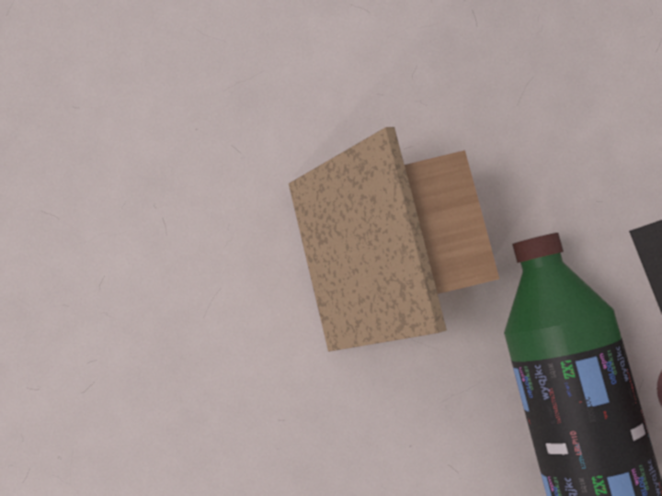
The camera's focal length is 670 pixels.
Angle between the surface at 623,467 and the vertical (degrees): 82
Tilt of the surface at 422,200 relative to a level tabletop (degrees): 0
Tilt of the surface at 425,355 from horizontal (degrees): 0
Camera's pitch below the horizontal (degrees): 84
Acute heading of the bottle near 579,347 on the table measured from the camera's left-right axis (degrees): 77
